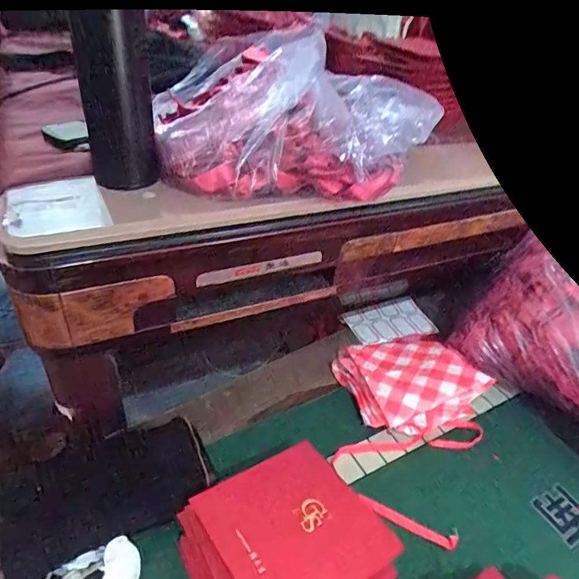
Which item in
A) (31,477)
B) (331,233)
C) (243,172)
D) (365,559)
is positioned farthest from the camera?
(31,477)

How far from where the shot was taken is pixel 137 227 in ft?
1.340

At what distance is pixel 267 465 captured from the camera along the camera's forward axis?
44.0cm

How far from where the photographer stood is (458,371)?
57.6 cm

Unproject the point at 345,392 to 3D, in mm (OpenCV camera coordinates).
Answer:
(74, 136, 602)

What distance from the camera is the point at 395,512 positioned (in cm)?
47.1

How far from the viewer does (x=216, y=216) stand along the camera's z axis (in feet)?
1.452

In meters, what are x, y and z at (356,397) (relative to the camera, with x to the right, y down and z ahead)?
(0.086, 0.139, 0.586)

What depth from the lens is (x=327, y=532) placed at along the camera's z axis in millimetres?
405

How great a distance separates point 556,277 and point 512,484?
10.15 inches

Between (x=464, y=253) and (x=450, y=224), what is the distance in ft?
0.258

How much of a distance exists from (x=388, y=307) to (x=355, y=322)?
64 mm

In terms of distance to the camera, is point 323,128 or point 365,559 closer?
point 365,559

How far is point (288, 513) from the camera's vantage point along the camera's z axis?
40.9cm

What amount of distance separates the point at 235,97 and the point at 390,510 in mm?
441

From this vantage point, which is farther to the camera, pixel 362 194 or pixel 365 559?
pixel 362 194

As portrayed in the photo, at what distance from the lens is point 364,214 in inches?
19.88

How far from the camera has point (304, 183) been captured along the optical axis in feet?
1.500

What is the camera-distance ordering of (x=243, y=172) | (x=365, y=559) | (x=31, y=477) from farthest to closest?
(x=31, y=477) → (x=243, y=172) → (x=365, y=559)

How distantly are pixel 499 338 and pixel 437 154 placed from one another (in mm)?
276

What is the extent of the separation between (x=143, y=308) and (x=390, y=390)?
0.314m

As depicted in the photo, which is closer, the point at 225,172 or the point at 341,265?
the point at 225,172

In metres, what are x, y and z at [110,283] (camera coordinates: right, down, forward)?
(-0.165, -0.005, 0.420)
